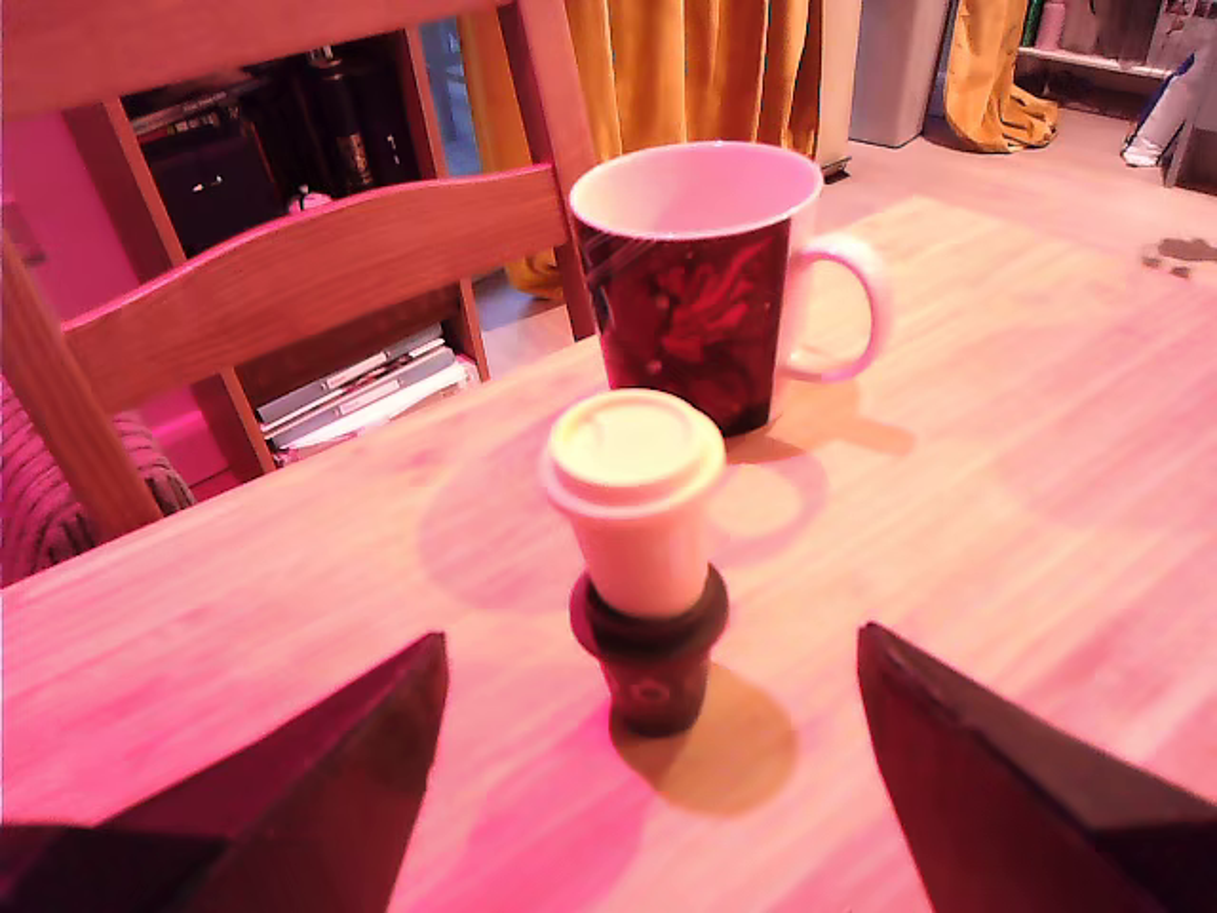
(1) Compare the depth of the dark brown capsule at x=649, y=657 and the coffee cup; which is closer to the camera?
Solution: The dark brown capsule.
(2) How far should the jaws open to grab the coffee cup? Round it.
Solution: 9 centimetres.
(3) Estimate the distance between the camera and the bench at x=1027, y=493. Round it.
Solution: 27 centimetres.
(4) I need the actual distance from the bench at x=1027, y=493 to the dark brown capsule at x=649, y=657, not the on-screen one. Round it.
Solution: 15 centimetres.
